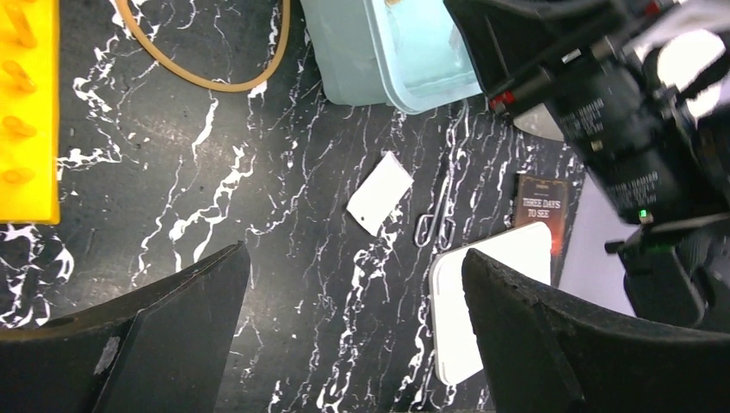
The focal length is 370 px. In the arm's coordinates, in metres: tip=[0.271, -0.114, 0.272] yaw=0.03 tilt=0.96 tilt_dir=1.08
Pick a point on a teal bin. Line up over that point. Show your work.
Teal bin: pixel (391, 56)
Going straight down, the gripper lands at: (199, 209)
Offset right in the picture ≈ 0.111 m
Offset up in the picture ≈ 0.125 m
Picture right, in the arm's axes = (cos(yaw), sin(yaw)) = (cos(0.03), sin(0.03)) = (1.000, 0.030)
Picture up, in the arm's axes = (-sin(yaw), cos(yaw)) = (-0.030, 1.000)
Move = offset right × picture right + offset up × picture up = 0.111 × (1.000, 0.030) + 0.125 × (-0.030, 1.000) = (0.107, 0.128) m
Target = tip + move = (0.271, -0.114) + (0.107, 0.128) = (0.378, 0.014) m
Distance to move = √(0.107² + 0.128²) = 0.167 m
Lined up before moving (within 0.02 m)? 0.167 ≥ 0.02, so no
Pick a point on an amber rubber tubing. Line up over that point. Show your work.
Amber rubber tubing: pixel (206, 83)
Going straight down, the gripper lands at: (199, 209)
Offset right in the picture ≈ 0.009 m
Offset up in the picture ≈ 0.119 m
Picture right, in the arm's axes = (cos(yaw), sin(yaw)) = (cos(0.03), sin(0.03)) = (1.000, 0.030)
Picture up, in the arm's axes = (-sin(yaw), cos(yaw)) = (-0.030, 1.000)
Move = offset right × picture right + offset up × picture up = 0.009 × (1.000, 0.030) + 0.119 × (-0.030, 1.000) = (0.005, 0.119) m
Target = tip + move = (0.271, -0.114) + (0.005, 0.119) = (0.276, 0.005) m
Distance to move = √(0.005² + 0.119²) = 0.119 m
Lined up before moving (within 0.02 m)? 0.119 ≥ 0.02, so no
